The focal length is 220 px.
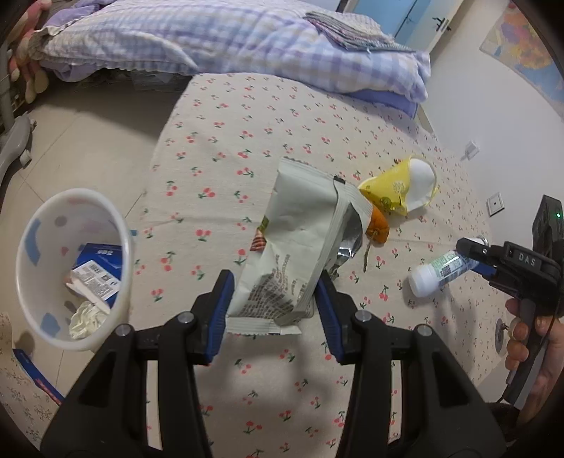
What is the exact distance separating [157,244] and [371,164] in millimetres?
300

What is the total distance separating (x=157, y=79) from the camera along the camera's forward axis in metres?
0.654

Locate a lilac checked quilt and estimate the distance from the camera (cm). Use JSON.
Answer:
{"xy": [228, 39], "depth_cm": 34.6}

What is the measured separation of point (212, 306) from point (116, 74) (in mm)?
1242

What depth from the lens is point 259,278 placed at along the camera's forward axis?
104mm

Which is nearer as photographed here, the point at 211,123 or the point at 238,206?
the point at 238,206

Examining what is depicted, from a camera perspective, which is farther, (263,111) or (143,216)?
(263,111)

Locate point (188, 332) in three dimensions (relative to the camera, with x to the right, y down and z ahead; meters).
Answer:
(-0.031, 0.040, 0.067)

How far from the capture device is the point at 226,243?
19.2 cm

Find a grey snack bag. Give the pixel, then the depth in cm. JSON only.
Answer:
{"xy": [303, 229], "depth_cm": 11.4}

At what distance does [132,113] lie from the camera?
0.635m

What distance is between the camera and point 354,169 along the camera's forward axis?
0.280 metres

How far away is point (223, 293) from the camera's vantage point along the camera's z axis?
91 mm

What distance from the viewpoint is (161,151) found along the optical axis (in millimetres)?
230

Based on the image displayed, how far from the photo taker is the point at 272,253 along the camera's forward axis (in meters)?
0.111

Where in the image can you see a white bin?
[70,192]

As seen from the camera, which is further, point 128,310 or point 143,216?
point 143,216

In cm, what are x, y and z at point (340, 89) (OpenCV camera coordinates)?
(13.1, -26.2, 35.6)

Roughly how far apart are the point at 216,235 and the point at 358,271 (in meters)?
0.147

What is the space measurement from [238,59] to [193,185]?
347 mm
